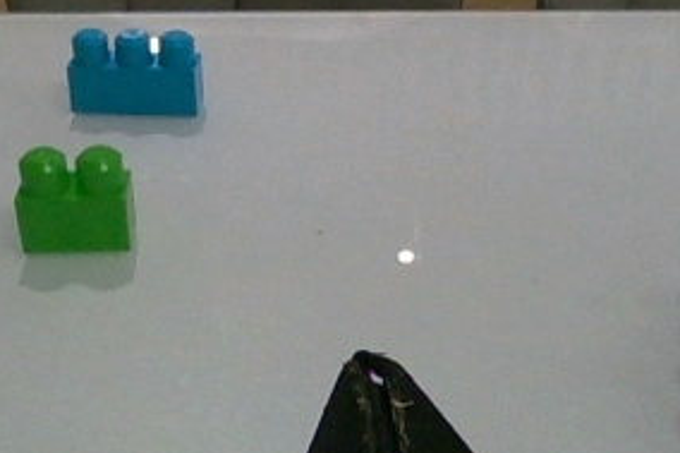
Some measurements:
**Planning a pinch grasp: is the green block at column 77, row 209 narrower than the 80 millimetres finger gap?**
yes

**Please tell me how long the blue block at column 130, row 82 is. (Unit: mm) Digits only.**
97

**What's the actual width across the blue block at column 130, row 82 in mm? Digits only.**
60

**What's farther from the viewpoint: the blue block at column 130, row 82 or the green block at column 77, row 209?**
blue block

